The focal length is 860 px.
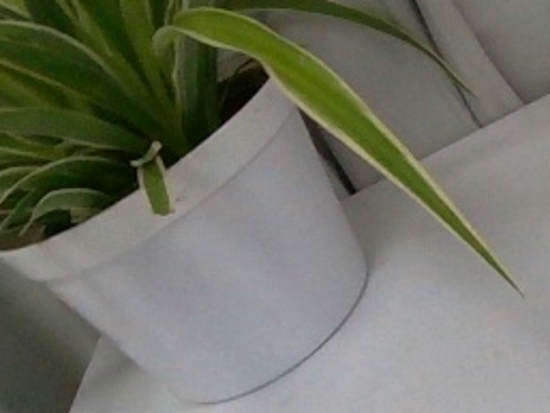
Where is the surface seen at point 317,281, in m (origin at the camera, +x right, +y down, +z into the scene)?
(0.023, 0.040, 0.458)

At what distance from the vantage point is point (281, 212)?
436 mm

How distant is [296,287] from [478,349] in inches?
4.17

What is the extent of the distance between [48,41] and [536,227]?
251mm

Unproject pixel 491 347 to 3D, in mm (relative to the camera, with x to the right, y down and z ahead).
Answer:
(100, 65, 385)

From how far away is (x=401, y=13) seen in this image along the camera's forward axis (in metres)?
0.538

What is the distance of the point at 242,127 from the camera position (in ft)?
1.339

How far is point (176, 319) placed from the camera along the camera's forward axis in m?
0.436

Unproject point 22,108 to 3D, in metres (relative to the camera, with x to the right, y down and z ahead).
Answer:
(-0.100, -0.039, 0.376)

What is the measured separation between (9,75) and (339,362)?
8.04 inches

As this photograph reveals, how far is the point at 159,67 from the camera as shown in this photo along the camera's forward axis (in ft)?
1.309

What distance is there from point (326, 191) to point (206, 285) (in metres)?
0.092

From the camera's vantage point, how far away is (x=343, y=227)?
0.487 meters

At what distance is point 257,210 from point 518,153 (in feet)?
0.617

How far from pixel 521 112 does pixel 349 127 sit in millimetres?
383

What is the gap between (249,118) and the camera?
41.0 cm

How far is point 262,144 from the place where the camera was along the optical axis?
0.420 meters

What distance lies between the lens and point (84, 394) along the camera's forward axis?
1.930 feet

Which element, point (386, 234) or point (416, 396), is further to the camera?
point (386, 234)
